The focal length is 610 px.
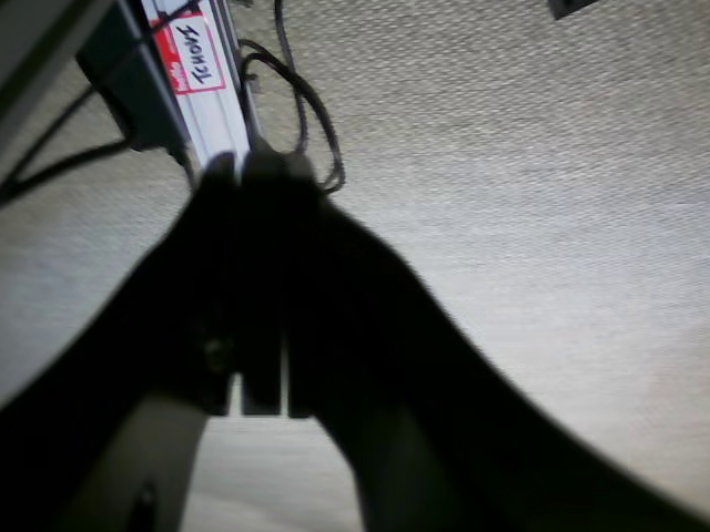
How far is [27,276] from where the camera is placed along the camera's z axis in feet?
2.843

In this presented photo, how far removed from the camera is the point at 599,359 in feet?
3.098

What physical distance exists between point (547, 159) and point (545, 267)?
172mm

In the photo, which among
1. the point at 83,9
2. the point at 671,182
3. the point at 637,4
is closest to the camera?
the point at 83,9

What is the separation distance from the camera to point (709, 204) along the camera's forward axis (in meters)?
0.734

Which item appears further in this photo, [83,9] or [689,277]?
[689,277]

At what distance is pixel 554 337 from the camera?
35.78 inches

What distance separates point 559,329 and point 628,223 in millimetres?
201

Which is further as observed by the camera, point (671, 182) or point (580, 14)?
point (671, 182)

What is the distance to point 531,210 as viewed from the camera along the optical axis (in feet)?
2.427

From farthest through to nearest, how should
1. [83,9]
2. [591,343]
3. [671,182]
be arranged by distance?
[591,343] → [671,182] → [83,9]

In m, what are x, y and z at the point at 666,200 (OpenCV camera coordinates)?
(0.342, -0.076, 0.729)

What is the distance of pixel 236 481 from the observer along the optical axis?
131.1 cm

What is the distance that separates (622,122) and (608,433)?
62.6cm

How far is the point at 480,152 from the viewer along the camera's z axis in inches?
26.80

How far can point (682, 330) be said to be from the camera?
35.16 inches

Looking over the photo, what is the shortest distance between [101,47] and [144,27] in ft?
0.166

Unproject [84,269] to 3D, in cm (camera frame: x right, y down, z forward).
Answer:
(-40.0, 0.6, 85.5)

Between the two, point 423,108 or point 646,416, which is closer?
point 423,108

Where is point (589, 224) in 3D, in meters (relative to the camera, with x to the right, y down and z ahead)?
(0.271, -0.051, 0.757)

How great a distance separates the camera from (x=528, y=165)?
694 millimetres

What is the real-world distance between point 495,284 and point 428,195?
7.08 inches

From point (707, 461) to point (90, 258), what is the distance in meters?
1.079
